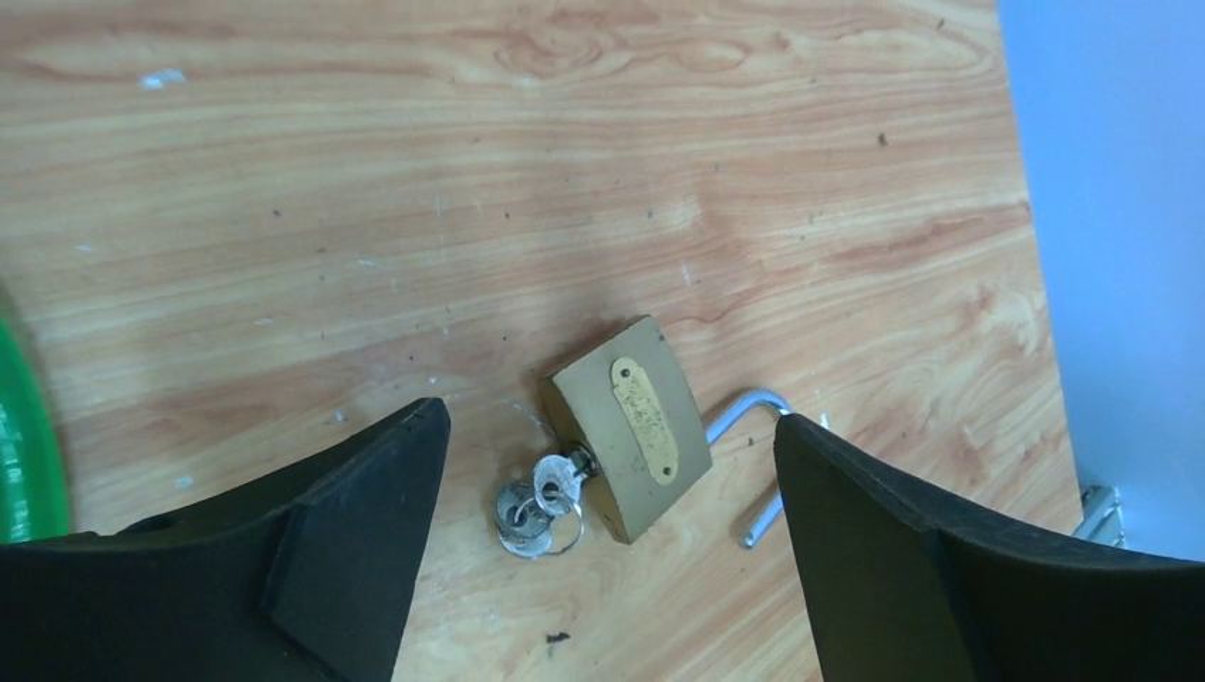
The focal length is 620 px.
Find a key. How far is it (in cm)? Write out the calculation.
Pixel: (559, 475)
Edge pixels: (548, 513), (565, 457)
Apparent size = √((565 − 548)² + (513 − 457)²) = 59 px
True size ≈ 1.8 cm
Depth = focal length × true size ÷ apparent size = 620 × 1.8 ÷ 59 = 18.9 cm
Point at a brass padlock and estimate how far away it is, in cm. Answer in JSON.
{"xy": [621, 405], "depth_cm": 21.0}
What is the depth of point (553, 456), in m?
0.20
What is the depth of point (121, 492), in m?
0.15
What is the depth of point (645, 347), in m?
0.22
